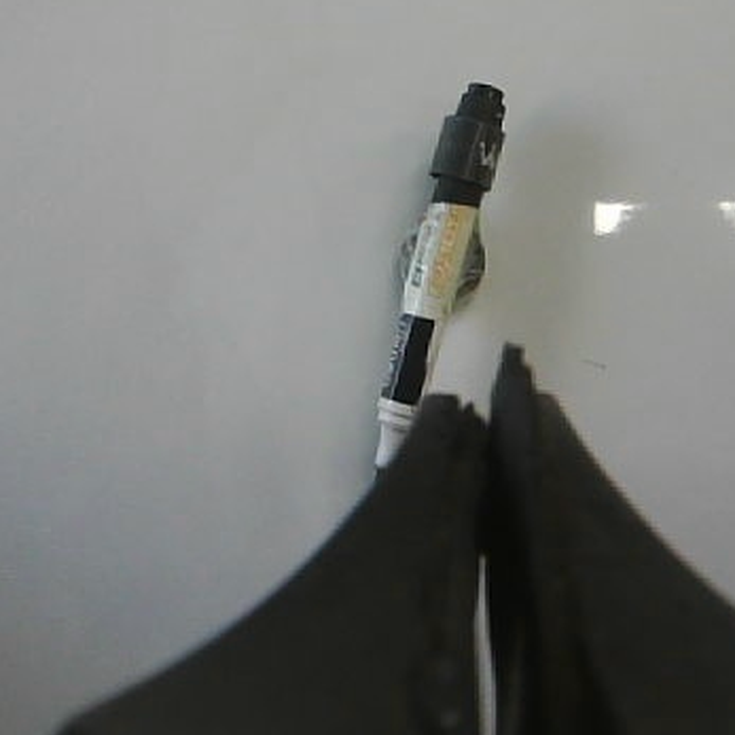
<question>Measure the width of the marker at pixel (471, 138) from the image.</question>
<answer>Close to 1.8 cm.</answer>
